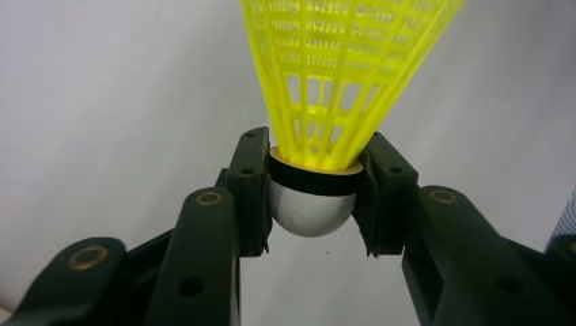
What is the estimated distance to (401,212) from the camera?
83 mm

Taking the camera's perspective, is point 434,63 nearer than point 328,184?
No

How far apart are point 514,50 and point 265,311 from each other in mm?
221

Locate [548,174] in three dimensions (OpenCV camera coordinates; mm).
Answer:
(164, 7, 184)

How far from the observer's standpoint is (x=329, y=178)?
0.288 ft

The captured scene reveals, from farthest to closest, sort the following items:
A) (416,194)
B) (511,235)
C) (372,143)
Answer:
(511,235) → (372,143) → (416,194)

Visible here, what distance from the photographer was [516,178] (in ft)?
0.599

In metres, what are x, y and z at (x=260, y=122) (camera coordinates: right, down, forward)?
(-0.016, -0.023, 0.170)

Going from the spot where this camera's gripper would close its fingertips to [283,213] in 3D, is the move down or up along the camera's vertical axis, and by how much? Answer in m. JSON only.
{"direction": "down", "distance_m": 0.021}

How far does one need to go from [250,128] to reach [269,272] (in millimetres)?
83

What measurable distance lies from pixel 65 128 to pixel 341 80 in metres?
0.161

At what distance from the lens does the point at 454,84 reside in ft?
0.593

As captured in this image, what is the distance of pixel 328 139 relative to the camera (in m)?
0.085

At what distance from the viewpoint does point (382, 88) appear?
0.251ft

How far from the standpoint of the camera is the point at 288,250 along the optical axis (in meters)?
0.170

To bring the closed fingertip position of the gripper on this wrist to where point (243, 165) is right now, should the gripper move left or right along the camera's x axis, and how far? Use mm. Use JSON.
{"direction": "left", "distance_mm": 18}

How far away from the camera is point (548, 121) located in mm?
185

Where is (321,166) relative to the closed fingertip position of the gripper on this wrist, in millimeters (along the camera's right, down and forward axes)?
(6, 6, -16)

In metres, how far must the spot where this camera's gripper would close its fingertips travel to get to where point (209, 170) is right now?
0.077

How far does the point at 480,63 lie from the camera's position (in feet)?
0.599

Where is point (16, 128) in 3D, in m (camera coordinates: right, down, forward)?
(-0.148, -0.019, 0.159)

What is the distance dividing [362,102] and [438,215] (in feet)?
0.110

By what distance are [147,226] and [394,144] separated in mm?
150

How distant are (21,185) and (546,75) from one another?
0.318 metres

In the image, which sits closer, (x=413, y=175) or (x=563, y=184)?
(x=413, y=175)

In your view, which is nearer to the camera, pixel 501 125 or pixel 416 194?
pixel 416 194

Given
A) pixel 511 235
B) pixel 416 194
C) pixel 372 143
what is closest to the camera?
pixel 416 194
